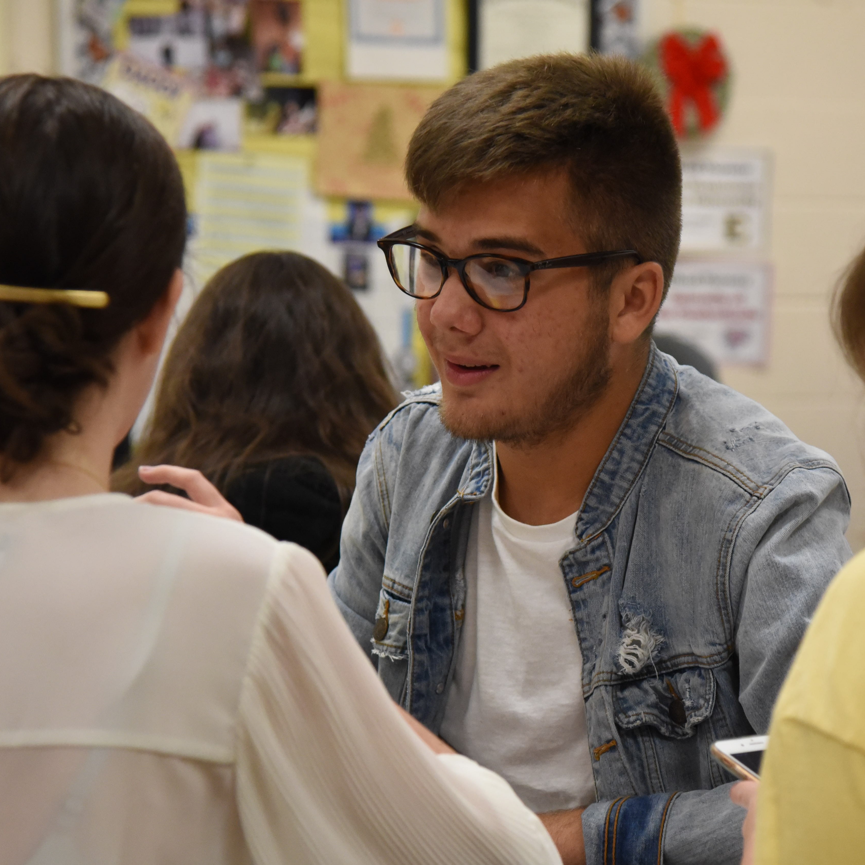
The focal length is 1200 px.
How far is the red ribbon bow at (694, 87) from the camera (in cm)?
322.3
